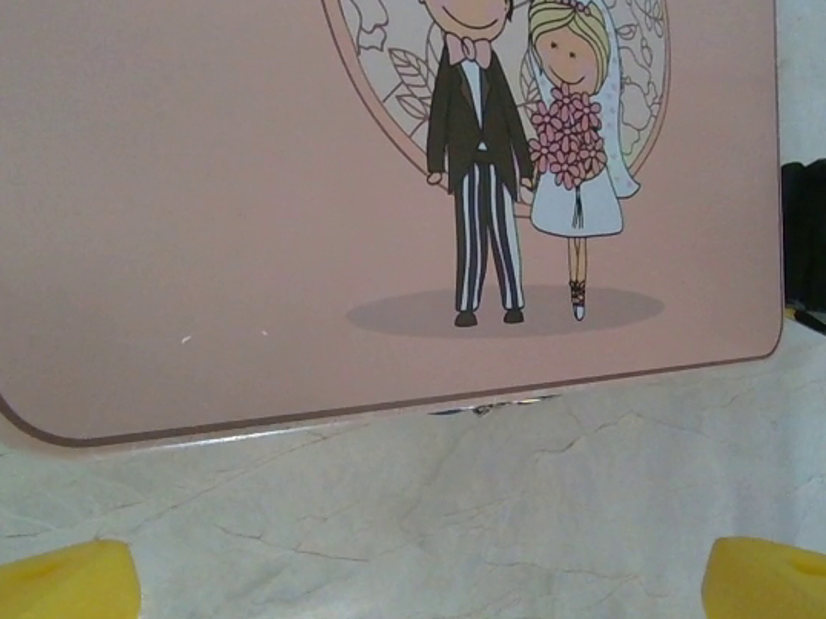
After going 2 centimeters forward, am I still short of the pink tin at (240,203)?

yes

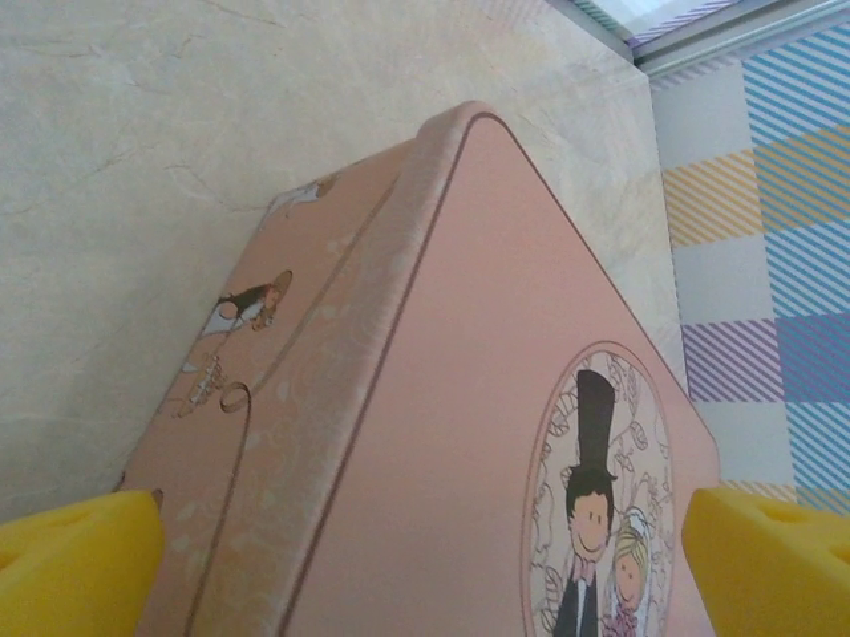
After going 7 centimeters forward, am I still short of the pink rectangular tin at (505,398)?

no

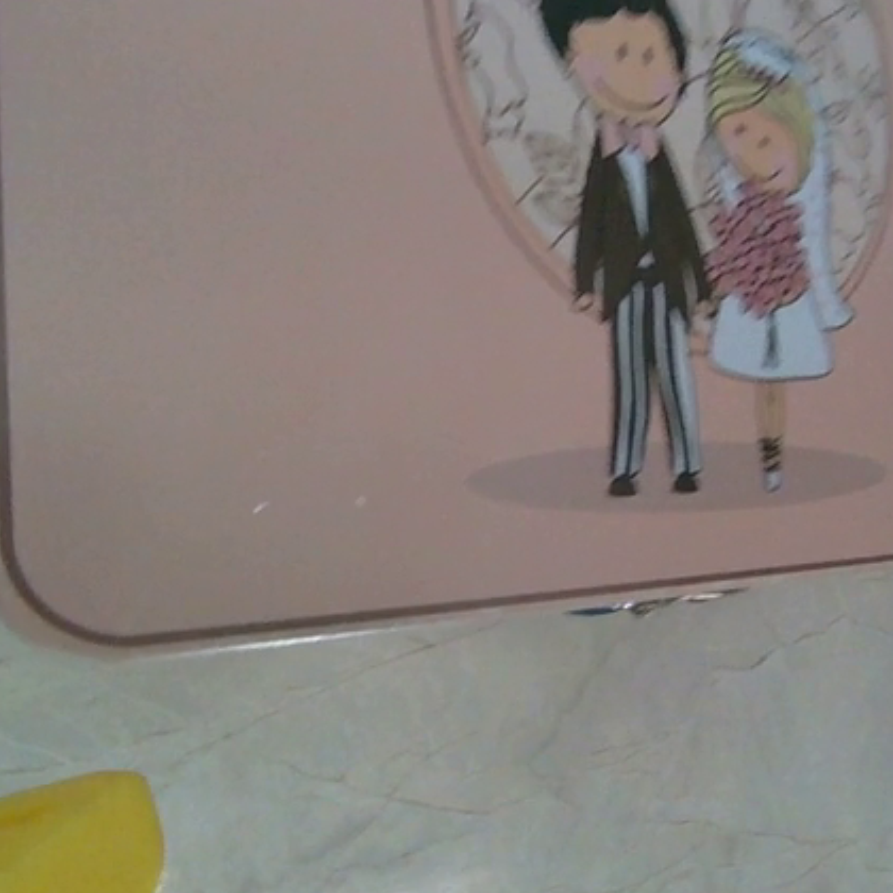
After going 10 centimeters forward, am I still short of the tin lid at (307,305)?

no

